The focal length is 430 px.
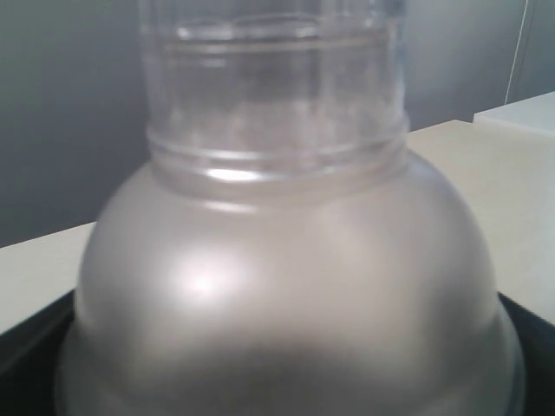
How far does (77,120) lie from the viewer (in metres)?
0.737

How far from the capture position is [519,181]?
56.0 centimetres

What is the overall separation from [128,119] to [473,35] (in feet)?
3.054

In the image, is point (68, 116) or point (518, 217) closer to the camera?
point (518, 217)

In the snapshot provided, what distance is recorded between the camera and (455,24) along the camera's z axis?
1.115 meters

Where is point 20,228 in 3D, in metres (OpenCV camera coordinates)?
(-0.444, 0.069, 0.750)

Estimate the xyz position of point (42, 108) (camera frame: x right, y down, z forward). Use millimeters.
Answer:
(-382, -131, 703)

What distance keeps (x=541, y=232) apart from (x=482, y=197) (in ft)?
0.292

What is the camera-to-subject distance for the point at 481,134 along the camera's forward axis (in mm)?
746

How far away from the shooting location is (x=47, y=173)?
2.433 ft

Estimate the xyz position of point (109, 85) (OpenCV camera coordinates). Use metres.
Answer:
(-0.287, -0.179, 0.743)

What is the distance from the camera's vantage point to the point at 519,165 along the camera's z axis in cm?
61.0

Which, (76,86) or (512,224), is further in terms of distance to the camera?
(76,86)

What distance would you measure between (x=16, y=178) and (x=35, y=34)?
0.238 metres

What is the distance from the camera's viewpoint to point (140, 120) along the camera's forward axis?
79.0 centimetres

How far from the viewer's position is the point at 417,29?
1.060 metres

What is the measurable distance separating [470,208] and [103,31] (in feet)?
2.031

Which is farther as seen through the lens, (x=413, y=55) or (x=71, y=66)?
(x=413, y=55)

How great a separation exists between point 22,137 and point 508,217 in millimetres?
716

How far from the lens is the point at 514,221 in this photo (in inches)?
18.21

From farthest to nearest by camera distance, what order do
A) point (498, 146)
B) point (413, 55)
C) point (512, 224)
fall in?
point (413, 55), point (498, 146), point (512, 224)

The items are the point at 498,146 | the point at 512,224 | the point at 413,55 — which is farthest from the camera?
the point at 413,55

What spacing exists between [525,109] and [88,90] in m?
0.812
